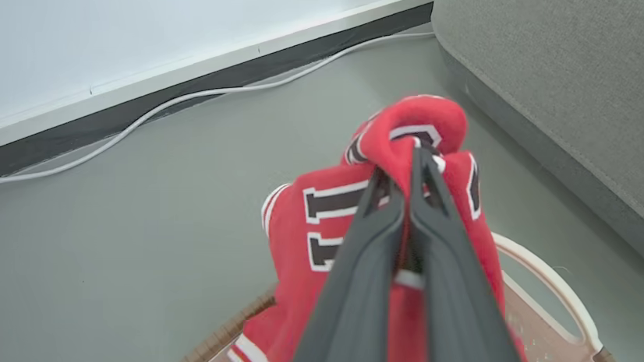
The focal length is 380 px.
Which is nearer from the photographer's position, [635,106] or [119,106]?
[635,106]

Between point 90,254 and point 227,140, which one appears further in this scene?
point 227,140

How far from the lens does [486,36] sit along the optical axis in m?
0.363

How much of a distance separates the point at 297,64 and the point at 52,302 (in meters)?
0.363

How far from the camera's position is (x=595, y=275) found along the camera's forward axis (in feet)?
1.190

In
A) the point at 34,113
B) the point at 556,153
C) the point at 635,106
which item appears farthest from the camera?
the point at 34,113

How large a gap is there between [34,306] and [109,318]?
2.56 inches

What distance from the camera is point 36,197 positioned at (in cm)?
42.3

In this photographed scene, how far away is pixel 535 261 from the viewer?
0.235m

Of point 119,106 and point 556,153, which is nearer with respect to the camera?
point 556,153

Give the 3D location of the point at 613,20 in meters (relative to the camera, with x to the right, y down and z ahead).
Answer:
(0.223, -0.123, 0.247)

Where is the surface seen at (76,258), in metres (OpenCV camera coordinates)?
(-0.219, 0.069, 0.390)

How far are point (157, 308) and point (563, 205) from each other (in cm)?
42.7

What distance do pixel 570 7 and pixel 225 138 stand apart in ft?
1.246

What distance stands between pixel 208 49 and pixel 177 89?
59mm

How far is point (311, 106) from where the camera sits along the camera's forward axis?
0.495 metres

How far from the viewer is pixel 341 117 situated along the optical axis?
1.594ft

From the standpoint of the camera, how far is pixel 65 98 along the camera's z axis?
426mm

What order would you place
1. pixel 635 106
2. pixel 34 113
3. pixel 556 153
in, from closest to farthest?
pixel 635 106
pixel 556 153
pixel 34 113

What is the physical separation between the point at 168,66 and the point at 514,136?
409mm

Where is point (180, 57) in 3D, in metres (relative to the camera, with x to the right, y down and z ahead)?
(-0.161, -0.143, 0.457)

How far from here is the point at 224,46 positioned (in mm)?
473

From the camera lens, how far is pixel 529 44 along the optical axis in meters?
0.321
